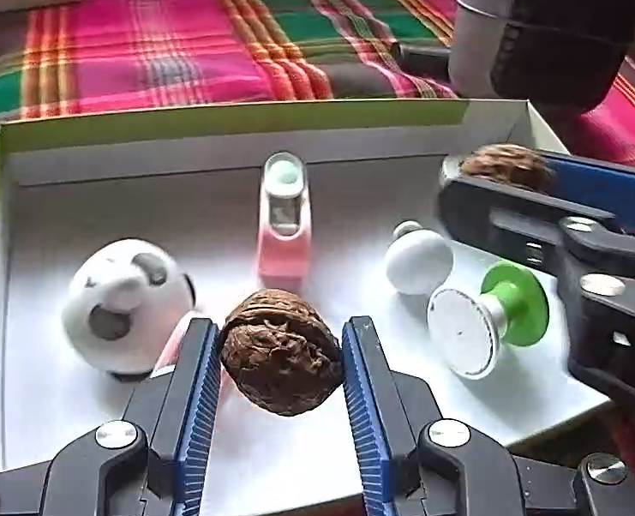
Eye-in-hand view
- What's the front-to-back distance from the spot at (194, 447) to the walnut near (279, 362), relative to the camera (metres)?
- About 0.026 metres
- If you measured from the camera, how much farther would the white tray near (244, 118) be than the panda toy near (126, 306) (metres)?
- About 0.049 metres
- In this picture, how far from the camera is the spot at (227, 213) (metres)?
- About 0.206 metres
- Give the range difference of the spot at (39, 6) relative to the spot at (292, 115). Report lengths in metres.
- About 0.077 metres
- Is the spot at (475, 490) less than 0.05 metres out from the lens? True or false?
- False
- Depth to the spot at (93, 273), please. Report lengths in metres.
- About 0.153 metres
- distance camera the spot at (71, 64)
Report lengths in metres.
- About 0.245 metres
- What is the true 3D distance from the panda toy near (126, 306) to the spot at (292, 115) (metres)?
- About 0.102 metres
